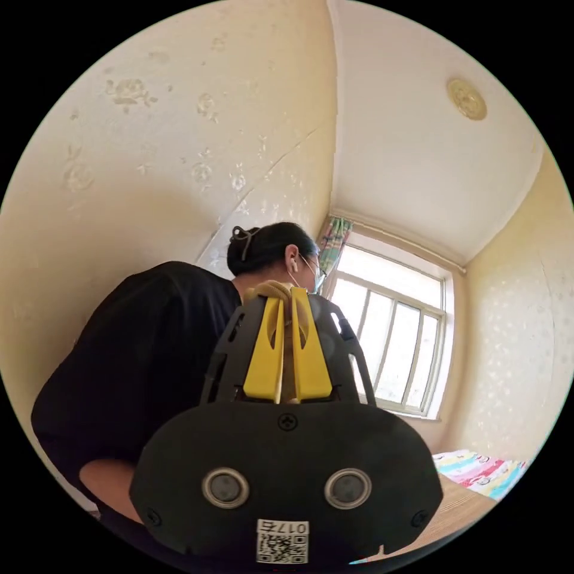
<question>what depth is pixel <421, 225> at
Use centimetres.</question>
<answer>Estimated at 184.8 cm.</answer>
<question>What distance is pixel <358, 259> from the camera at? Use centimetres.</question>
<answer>Somewhere near 242.4 cm.</answer>
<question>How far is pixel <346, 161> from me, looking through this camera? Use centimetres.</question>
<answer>163.4 cm or so.</answer>
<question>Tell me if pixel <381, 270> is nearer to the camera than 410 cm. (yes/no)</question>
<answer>Yes.</answer>
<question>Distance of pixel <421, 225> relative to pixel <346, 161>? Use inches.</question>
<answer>Around 55.9 in.</answer>
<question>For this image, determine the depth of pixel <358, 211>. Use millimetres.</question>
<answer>Somewhere near 2255 mm.</answer>
